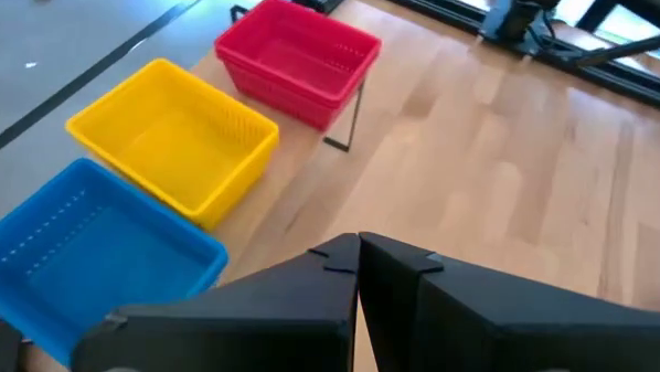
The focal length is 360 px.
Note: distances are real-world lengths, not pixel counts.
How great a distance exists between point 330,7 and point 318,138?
1.556ft

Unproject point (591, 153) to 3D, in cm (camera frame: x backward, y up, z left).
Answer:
(-63.3, 5.7, -46.2)

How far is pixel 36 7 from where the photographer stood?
5.977 feet

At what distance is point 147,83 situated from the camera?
350 millimetres

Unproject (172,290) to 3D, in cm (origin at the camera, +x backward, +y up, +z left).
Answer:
(-29.8, -8.9, 13.3)

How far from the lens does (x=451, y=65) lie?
71.0 cm

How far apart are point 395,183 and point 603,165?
0.381 m

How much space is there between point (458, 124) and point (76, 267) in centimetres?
58.6

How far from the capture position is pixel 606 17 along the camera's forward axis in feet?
2.703

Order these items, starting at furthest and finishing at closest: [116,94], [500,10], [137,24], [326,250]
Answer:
[137,24]
[500,10]
[116,94]
[326,250]

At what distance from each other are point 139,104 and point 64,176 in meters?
0.104

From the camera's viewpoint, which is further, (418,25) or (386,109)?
(418,25)

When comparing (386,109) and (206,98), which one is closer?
(206,98)

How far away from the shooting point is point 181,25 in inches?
72.64

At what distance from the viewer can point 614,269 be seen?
52.8cm

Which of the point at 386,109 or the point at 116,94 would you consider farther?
the point at 386,109

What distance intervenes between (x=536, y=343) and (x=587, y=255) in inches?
24.62

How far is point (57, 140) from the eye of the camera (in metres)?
1.454

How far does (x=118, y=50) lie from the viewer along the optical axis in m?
1.727

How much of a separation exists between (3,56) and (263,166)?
203.0 cm

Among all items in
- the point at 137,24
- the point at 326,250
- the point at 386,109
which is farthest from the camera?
the point at 137,24

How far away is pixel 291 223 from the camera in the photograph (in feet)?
1.682

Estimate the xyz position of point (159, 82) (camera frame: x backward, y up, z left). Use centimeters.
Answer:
(-36.2, 10.6, 17.5)
